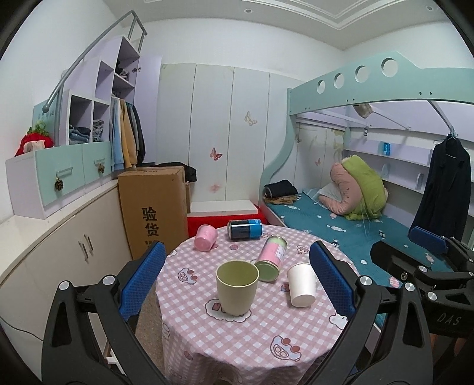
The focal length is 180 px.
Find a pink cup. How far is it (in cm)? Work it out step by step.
Position in the image: (205, 237)
Endpoints: (200, 251), (210, 225)
Apparent size = √((210 - 200)² + (251 - 225)²) = 28 px
Real size ≈ 8.8 cm
Distance = focal length × real size / apparent size = 180 × 8.8 / 28 = 56.6 cm
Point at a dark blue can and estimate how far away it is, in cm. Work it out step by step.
Position in the image: (244, 229)
Endpoints: (227, 231), (262, 228)
Apparent size = √((262 - 227)² + (231 - 228)²) = 35 px
Real size ≈ 11.8 cm
Distance = focal length × real size / apparent size = 180 × 11.8 / 35 = 60.7 cm
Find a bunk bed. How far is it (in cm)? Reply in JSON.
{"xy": [355, 219], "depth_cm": 140.5}
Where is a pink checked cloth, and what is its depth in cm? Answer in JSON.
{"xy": [237, 335], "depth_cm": 26.0}
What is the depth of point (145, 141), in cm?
155.0
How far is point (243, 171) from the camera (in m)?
1.926
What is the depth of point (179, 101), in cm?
159.2
